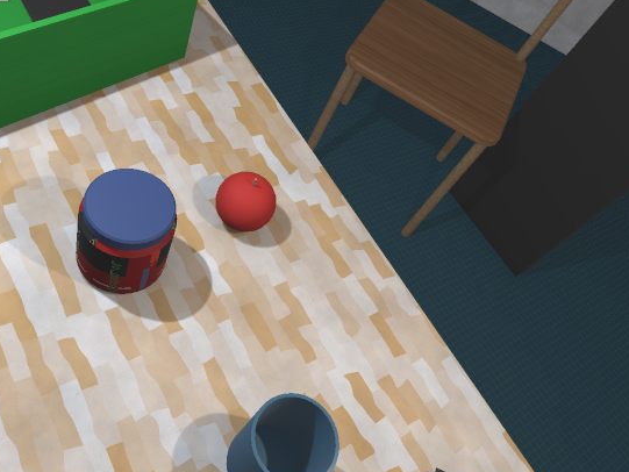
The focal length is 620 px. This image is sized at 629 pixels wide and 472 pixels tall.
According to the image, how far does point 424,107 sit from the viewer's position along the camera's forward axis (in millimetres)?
1544

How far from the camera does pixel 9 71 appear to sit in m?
0.581

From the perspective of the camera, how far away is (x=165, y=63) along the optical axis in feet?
2.492

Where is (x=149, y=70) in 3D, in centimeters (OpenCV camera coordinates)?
(-20.4, -20.5, 74.6)

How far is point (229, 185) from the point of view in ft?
2.066

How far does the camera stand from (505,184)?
1.882m

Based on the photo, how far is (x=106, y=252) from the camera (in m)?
0.517

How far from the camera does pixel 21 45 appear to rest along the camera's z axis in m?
0.567

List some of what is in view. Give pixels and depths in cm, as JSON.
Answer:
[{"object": "jar", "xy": [124, 230], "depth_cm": 51.2}]

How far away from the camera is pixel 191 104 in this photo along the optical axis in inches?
29.18
